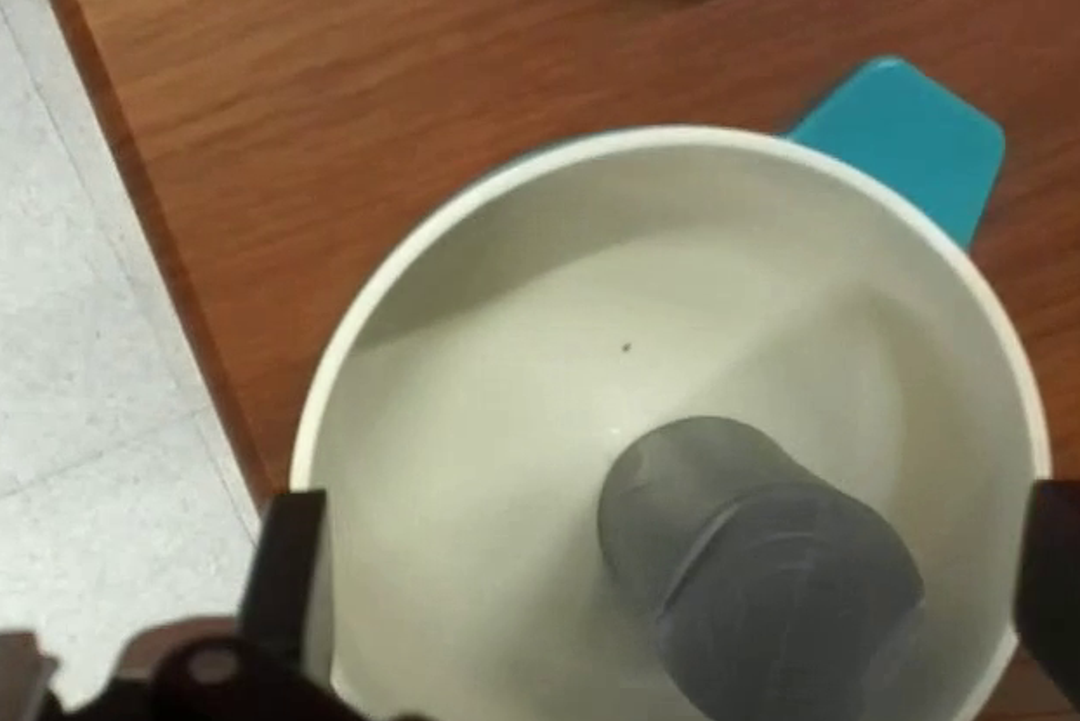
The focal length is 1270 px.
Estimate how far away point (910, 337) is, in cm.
22.1
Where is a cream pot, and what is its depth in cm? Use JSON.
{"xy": [454, 464], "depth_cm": 25.6}
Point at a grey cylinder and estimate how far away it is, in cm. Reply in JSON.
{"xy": [757, 581], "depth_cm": 20.0}
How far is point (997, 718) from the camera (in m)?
0.26
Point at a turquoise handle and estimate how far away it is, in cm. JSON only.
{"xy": [905, 145], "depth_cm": 20.0}
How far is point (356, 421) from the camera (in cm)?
23.5
